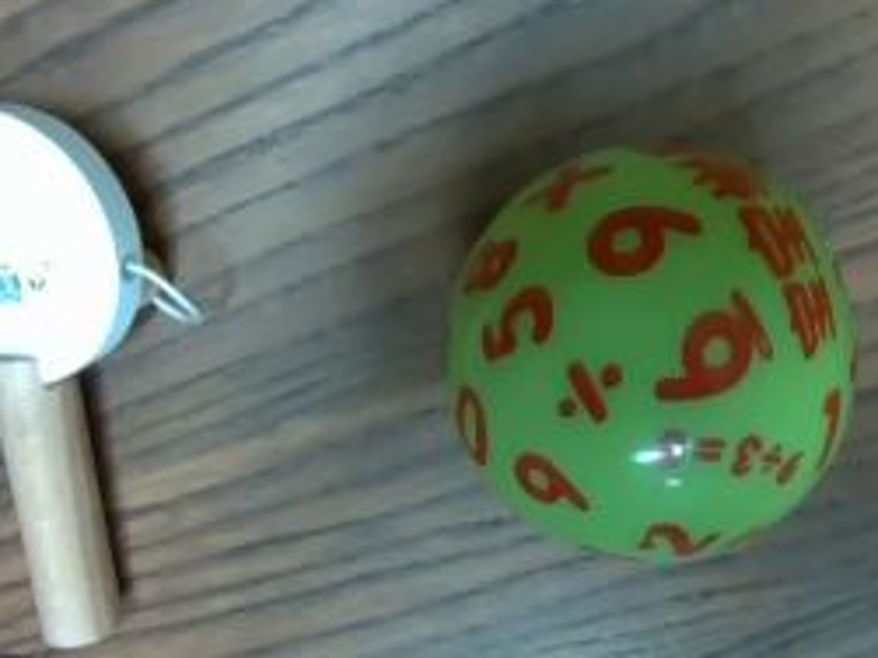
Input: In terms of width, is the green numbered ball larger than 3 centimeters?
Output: Yep.
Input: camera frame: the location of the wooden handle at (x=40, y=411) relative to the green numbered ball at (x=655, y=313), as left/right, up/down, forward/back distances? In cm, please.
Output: 10.8 left, 1.8 down, 5.4 forward
